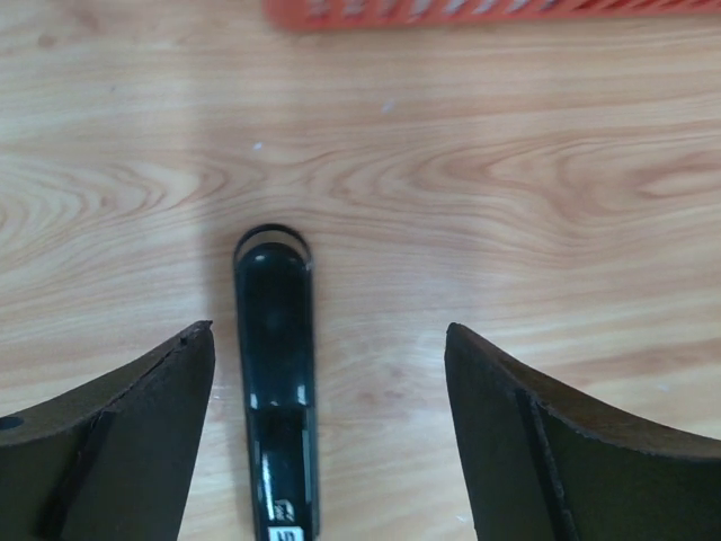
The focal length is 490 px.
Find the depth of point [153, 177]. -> 8.6 inches
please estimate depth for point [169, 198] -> 8.7 inches
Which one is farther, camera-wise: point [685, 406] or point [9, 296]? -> point [685, 406]
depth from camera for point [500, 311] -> 9.8 inches
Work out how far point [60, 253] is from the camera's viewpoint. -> 8.4 inches
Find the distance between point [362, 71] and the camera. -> 9.1 inches
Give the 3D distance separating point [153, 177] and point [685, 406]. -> 11.7 inches
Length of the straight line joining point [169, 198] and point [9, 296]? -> 3.3 inches
